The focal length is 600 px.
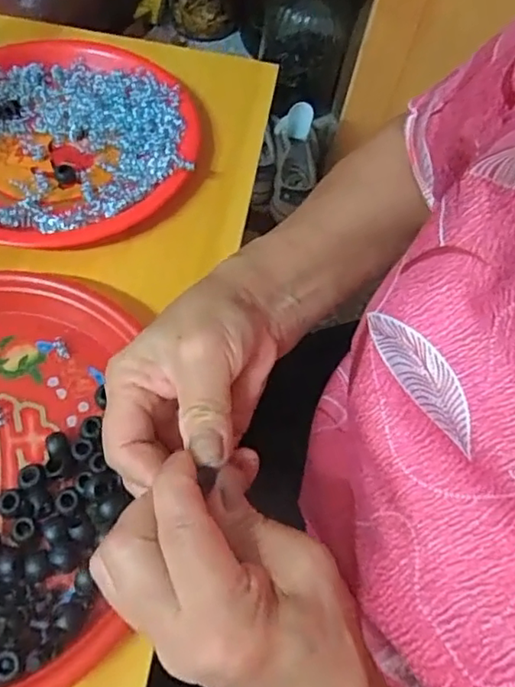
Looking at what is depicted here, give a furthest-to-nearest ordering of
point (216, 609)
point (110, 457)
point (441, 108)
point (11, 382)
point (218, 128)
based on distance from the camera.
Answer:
1. point (218, 128)
2. point (11, 382)
3. point (441, 108)
4. point (110, 457)
5. point (216, 609)

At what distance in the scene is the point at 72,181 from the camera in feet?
1.48

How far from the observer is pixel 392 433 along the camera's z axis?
26.0 centimetres

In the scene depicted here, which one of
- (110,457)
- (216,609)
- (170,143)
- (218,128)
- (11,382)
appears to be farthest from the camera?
(218,128)

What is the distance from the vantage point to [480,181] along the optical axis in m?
0.25

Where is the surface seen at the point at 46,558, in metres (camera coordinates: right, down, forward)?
(-0.111, 0.109, 0.324)

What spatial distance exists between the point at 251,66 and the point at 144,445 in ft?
1.41

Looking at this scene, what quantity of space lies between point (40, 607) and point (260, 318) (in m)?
0.18

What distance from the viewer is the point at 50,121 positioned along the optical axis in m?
0.47

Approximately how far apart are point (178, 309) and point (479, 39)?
2.041 feet

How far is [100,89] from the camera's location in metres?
0.49

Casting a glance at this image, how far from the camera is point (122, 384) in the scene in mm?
281

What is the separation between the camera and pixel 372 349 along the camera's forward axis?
26.9cm

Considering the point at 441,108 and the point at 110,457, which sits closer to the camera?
the point at 110,457

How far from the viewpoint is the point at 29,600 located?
32.0 centimetres

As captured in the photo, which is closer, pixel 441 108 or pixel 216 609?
pixel 216 609

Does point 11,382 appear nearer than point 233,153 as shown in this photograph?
Yes

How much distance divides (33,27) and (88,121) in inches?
6.47

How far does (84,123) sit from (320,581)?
396 mm

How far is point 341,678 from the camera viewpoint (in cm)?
23.7

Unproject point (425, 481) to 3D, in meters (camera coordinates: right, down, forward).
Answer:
(0.063, 0.050, 0.245)

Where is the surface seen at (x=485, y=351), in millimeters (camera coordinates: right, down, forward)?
(85, 1, 236)

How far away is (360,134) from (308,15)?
0.33 metres
